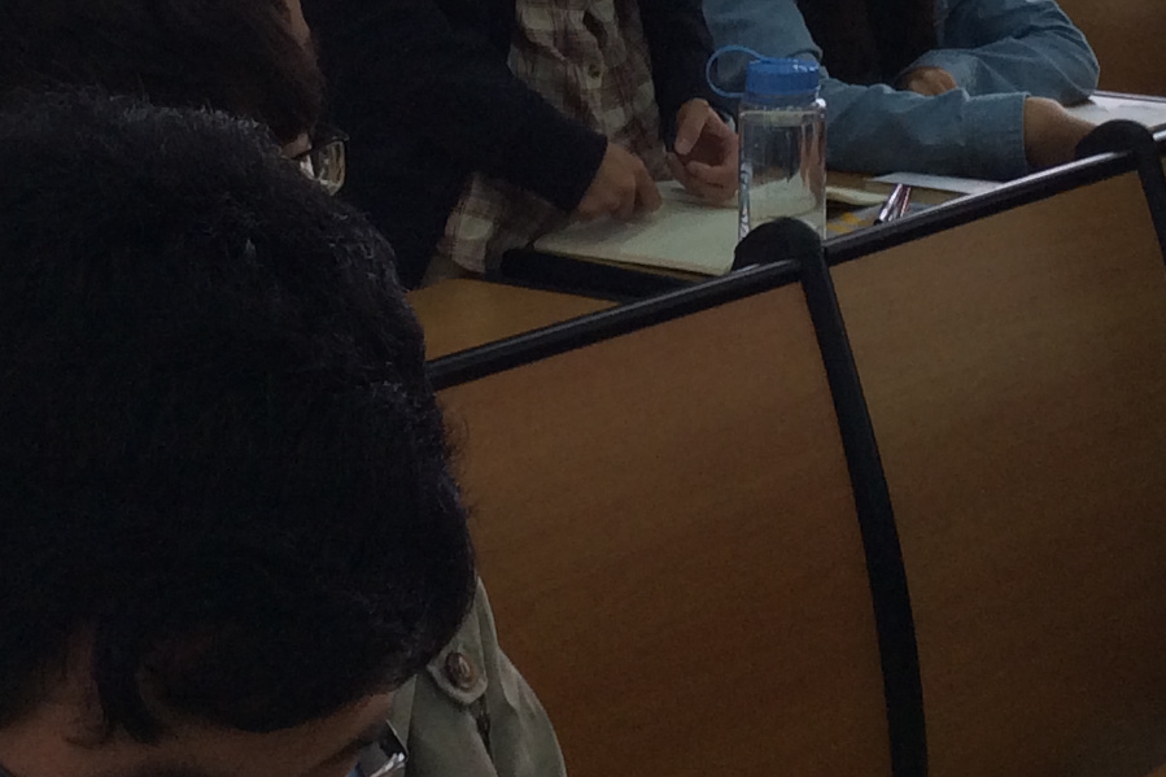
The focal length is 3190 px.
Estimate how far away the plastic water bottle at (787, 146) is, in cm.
250.3
